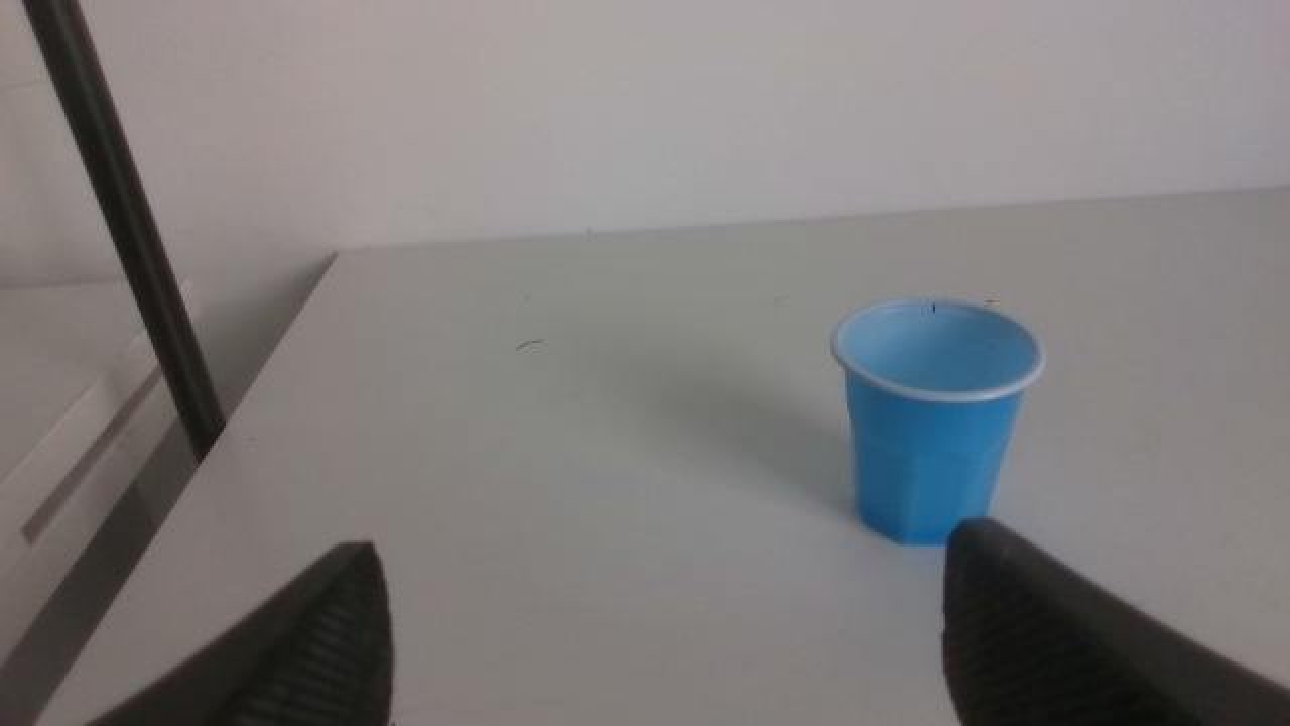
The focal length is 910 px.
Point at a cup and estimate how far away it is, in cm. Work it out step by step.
Location: (938, 418)
Endpoints: (851, 434), (1018, 408)
Span in pixels = √((1018 - 851)² + (434 - 408)²) = 169 px
Physical span ≈ 6.1 cm
Depth = focal length × physical span / span in pixels = 910 × 6.1 / 169 = 32.8 cm
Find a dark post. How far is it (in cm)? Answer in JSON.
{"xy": [125, 222], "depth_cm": 42.5}
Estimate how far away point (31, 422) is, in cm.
47.9
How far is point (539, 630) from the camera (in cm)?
33.1
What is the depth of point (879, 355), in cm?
36.8
